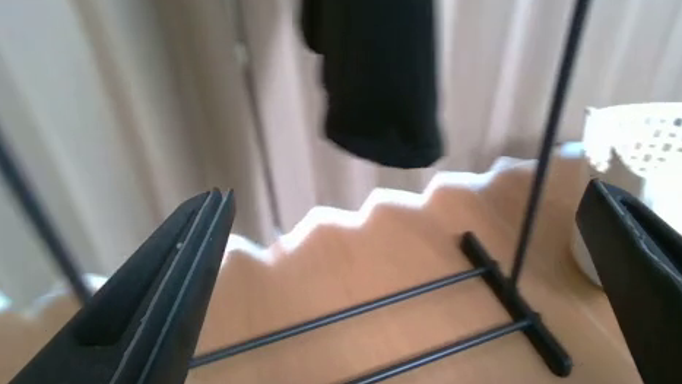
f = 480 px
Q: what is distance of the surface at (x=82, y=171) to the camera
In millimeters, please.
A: 996 mm
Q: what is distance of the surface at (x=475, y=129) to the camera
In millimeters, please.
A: 1314 mm
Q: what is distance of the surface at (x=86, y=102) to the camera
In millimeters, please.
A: 933 mm
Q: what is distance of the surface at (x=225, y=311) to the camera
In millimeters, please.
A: 1106 mm
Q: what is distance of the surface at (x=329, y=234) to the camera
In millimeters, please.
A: 1293 mm
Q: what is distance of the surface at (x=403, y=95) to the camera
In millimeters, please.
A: 401 mm
